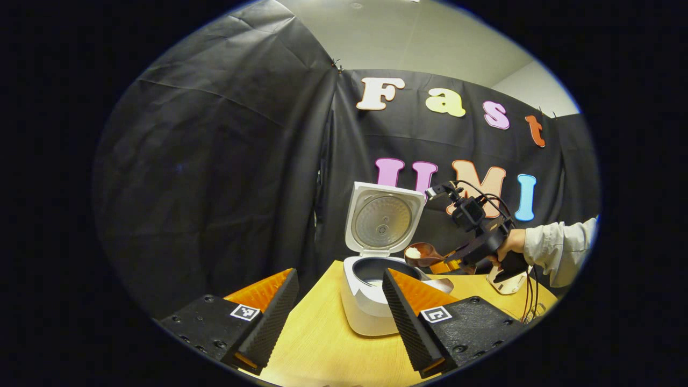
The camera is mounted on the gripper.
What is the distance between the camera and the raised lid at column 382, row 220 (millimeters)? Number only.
517

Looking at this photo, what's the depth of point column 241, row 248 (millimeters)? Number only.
456

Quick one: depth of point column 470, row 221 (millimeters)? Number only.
252

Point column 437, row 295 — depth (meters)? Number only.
0.087

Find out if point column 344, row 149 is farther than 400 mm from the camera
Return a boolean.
True

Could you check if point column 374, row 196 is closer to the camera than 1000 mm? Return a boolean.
True

